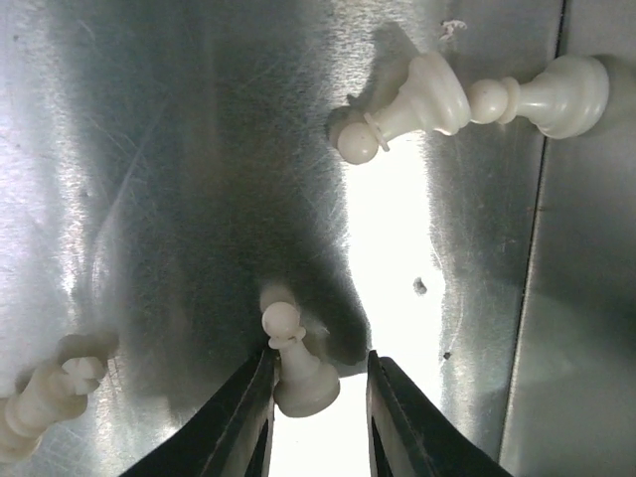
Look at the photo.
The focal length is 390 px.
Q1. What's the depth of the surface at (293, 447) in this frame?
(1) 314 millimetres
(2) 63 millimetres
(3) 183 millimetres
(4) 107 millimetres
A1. 4

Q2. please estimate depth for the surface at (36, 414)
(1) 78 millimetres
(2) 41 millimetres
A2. 1

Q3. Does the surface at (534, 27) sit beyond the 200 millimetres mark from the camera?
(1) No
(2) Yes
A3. 1

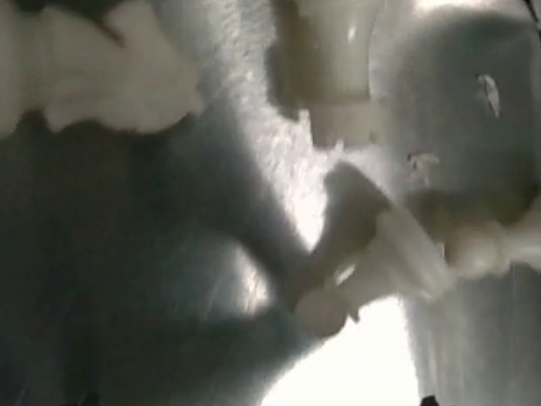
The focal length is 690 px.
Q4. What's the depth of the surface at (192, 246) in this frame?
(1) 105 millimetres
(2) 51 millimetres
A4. 1

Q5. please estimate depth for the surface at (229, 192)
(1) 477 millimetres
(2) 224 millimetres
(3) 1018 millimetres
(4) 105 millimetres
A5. 4

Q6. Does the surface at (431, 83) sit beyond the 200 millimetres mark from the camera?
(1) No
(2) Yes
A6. 1

